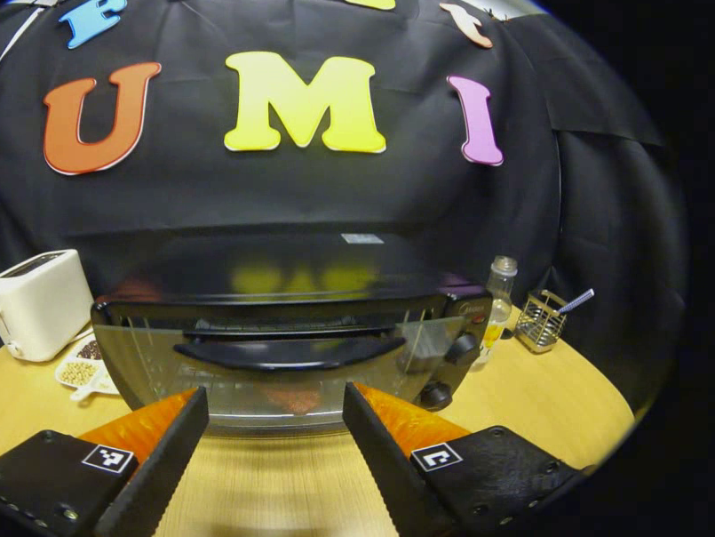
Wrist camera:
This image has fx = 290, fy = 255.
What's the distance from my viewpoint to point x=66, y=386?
Roughly 7.7 in.

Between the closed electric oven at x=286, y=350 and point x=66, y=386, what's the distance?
Best guess: 14.1 in.

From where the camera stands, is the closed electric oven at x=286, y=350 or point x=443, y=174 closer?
Going with the closed electric oven at x=286, y=350.

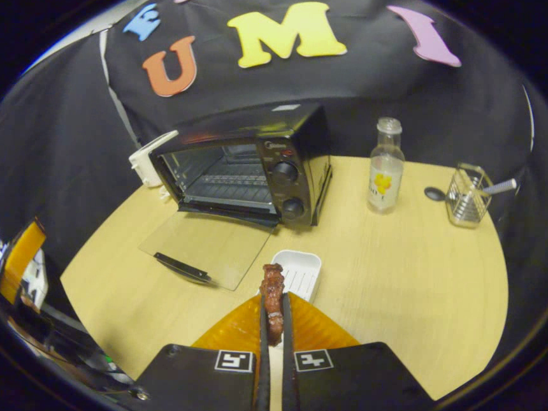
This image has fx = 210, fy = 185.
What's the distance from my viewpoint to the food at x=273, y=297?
Roughly 4.7 in.

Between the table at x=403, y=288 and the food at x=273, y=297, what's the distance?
Best guess: 9.4 in.

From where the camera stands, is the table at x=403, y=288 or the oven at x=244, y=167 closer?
Going with the table.

